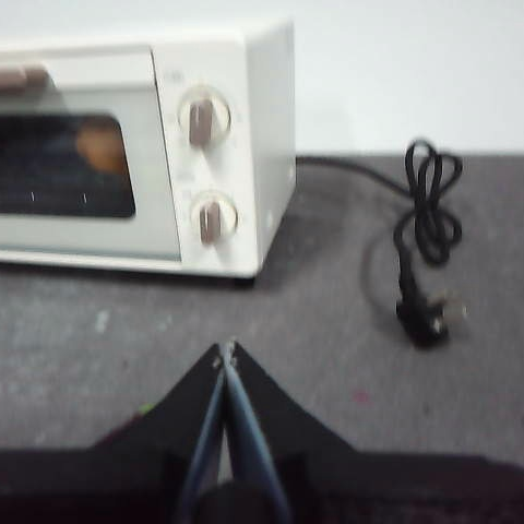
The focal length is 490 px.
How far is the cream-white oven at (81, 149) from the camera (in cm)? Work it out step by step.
Physical span ~ 17.8 cm
Opposite edges: (80, 40), (83, 265)
Apparent span = sqrt((83 - 80)**2 + (265 - 40)**2) = 225 px
Distance from the camera = focal length * physical span / apparent span = 490 * 17.8 / 225 = 38.8 cm
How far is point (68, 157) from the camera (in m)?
0.378
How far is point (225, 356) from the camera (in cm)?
12.1
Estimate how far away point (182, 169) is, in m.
0.355
